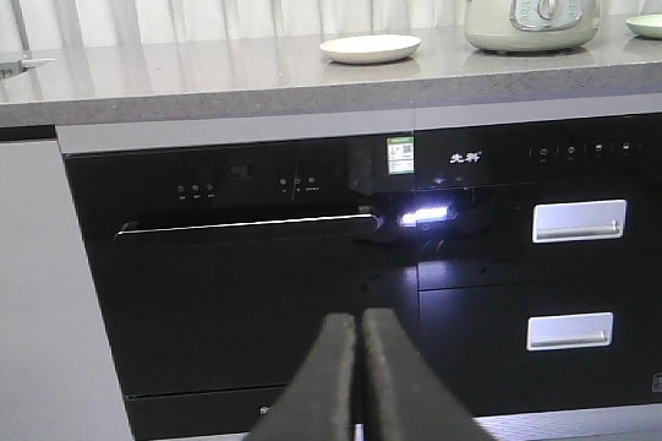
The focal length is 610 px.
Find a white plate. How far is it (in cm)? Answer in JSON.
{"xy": [641, 23], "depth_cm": 117.5}
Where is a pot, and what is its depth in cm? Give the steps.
Pixel: (532, 11)
Opposite edges: (466, 15), (599, 6)
Size in the image = √((599 − 466)² + (15 − 6)²) = 133 px
Real size ≈ 22.9 cm
Distance from the camera = focal length × real size / size in the image = 610 × 22.9 / 133 = 105.0 cm
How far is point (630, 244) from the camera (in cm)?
111.8
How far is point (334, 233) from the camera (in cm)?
105.8
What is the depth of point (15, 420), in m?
1.208
